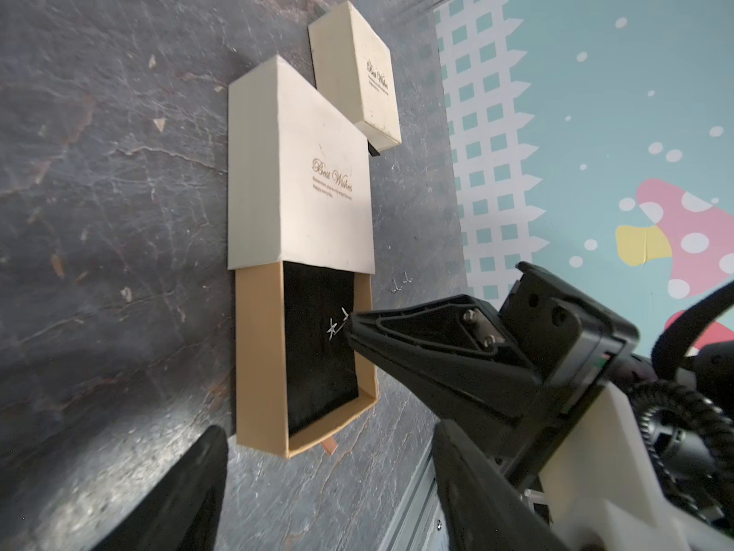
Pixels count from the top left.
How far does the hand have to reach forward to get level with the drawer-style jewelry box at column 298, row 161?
about 9.2 centimeters

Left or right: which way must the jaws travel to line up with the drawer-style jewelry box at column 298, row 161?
left

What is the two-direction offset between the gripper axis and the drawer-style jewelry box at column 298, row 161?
left by 1.4 centimeters, up by 6.3 centimeters

